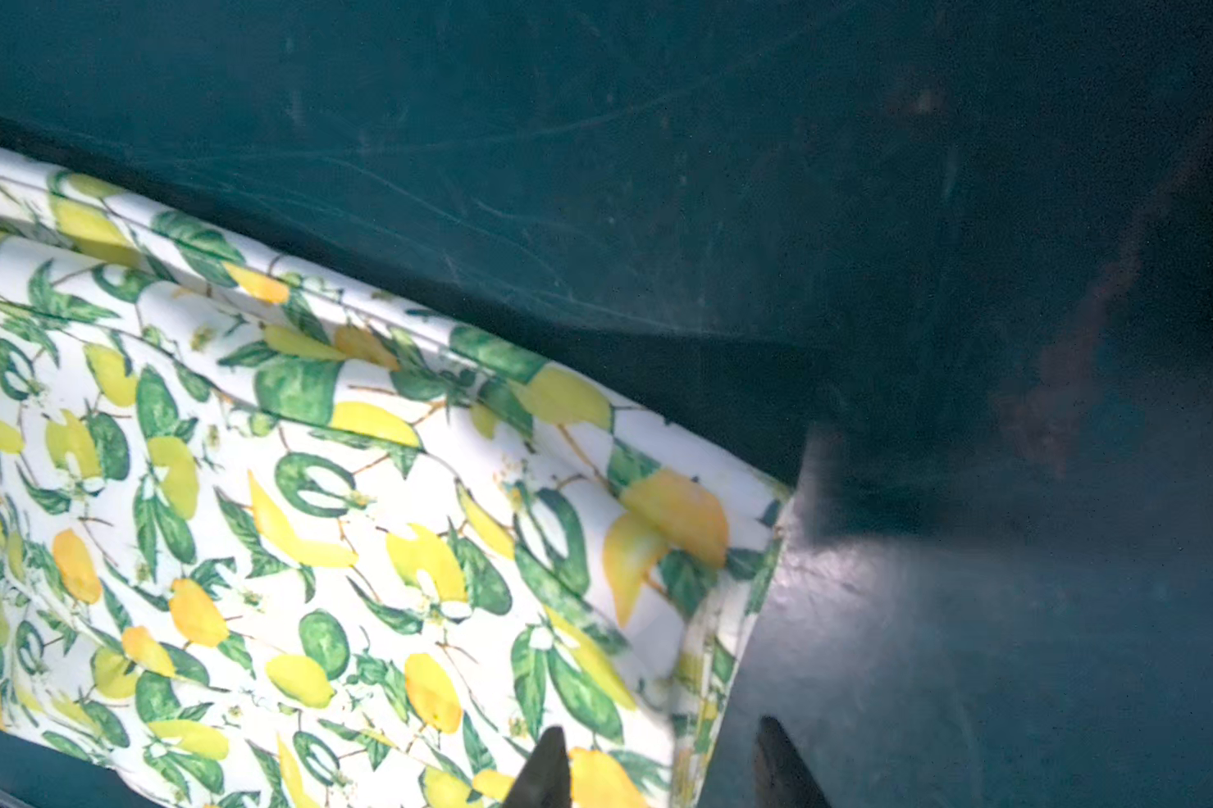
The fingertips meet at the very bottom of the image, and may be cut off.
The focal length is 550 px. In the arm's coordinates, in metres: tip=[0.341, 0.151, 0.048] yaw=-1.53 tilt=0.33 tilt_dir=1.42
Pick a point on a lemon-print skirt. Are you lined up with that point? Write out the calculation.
Lemon-print skirt: at (286, 496)
Going straight down, the gripper lands at: (687, 729)
Error right in the image ≈ -0.106 m
Error up in the image ≈ 0.022 m
Image right, in the arm's axes = (cos(yaw), sin(yaw)) = (cos(-1.53), sin(-1.53)) = (0.041, -0.999)
Image up, in the arm's axes = (-sin(yaw), cos(yaw)) = (0.999, 0.041)
Move = error right * image right + error up * image up = -0.106 * (0.041, -0.999) + 0.022 * (0.999, 0.041) = (0.018, 0.107) m
New position = tip + move = (0.341, 0.151) + (0.018, 0.107) = (0.359, 0.258) m
Length of the move = sqrt(0.018^2 + 0.107^2) = 0.109 m
Lined up (within 0.02 m)? 0.109 >= 0.02, so no
